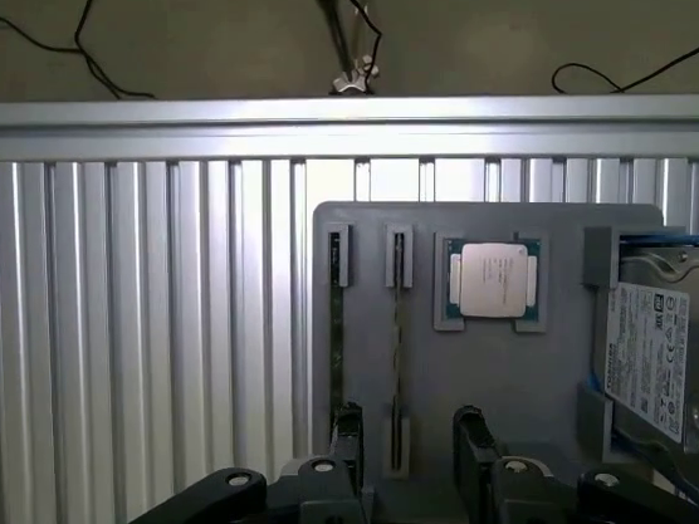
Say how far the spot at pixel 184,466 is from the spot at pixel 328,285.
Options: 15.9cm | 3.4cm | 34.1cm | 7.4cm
15.9cm
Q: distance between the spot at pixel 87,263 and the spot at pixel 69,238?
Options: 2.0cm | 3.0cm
2.0cm
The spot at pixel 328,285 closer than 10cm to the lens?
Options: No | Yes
No
